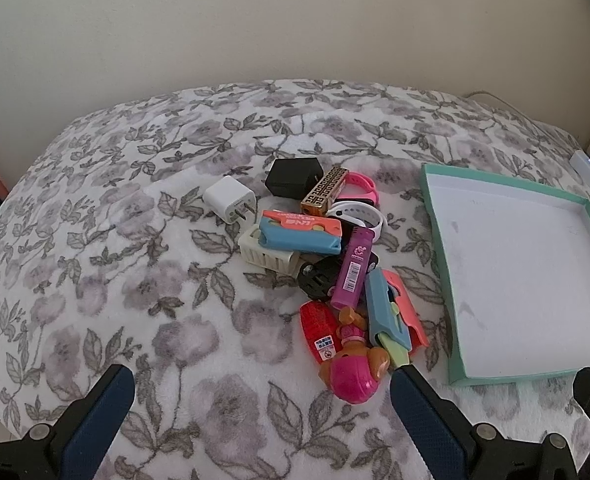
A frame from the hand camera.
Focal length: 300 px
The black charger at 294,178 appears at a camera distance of 309 mm.
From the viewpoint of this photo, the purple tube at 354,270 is 230 mm away.
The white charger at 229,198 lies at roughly 308 mm from the camera.
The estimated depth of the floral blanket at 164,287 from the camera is 273 mm.
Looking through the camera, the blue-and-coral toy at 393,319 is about 198 mm away.
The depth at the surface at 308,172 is 306 mm.
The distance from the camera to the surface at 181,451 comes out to 180 mm.
